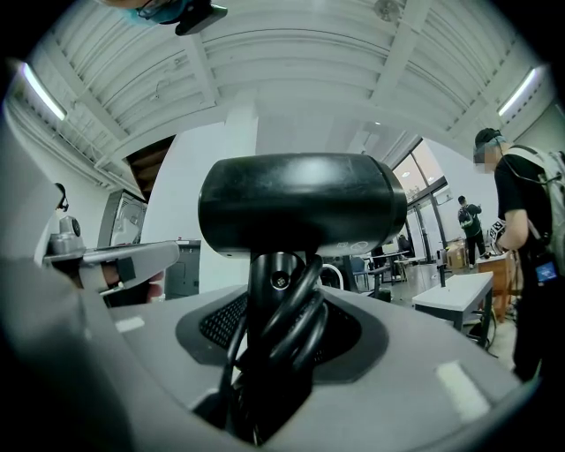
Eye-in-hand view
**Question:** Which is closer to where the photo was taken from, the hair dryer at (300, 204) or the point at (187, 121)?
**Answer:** the hair dryer at (300, 204)

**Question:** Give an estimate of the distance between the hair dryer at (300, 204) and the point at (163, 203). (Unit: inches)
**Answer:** 60 inches

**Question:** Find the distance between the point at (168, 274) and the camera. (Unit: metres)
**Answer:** 0.88 metres

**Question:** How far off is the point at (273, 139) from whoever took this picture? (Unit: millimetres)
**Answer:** 4584 millimetres

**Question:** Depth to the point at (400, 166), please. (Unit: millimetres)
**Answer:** 4337 millimetres

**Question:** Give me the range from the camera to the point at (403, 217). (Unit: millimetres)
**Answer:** 84 millimetres

